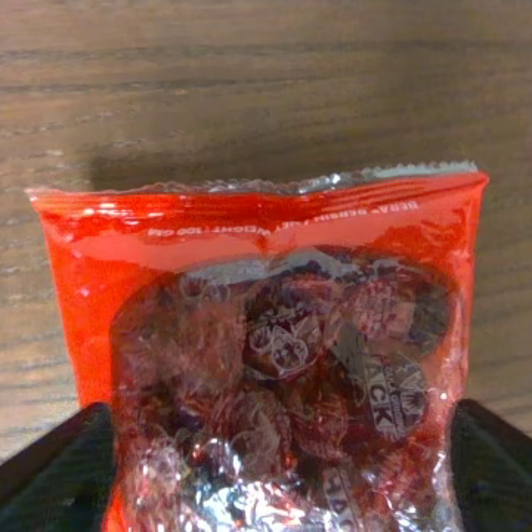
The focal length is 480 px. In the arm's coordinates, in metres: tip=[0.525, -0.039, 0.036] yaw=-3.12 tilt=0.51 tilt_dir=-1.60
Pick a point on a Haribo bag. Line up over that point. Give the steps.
Haribo bag: pixel (268, 297)
Where the gripper would land: (273, 431)
Gap right in the image: about -0.001 m
Gap up in the image: about 0.028 m
Image right, in the arm's axes = (cos(yaw), sin(yaw)) = (cos(-3.12), sin(-3.12)) = (-1.000, -0.022)
Image up, in the arm's axes = (-sin(yaw), cos(yaw)) = (0.022, -1.000)
Move = gap right * image right + gap up * image up = -0.001 * (-1.000, -0.022) + 0.028 * (0.022, -1.000) = (0.002, -0.028) m
New position = tip + move = (0.525, -0.039) + (0.002, -0.028) = (0.527, -0.067) m
Length of the move = sqrt(0.002^2 + (-0.028)^2) = 0.028 m
Lined up before the move (within 0.02 m)? 0.028 >= 0.02, so no
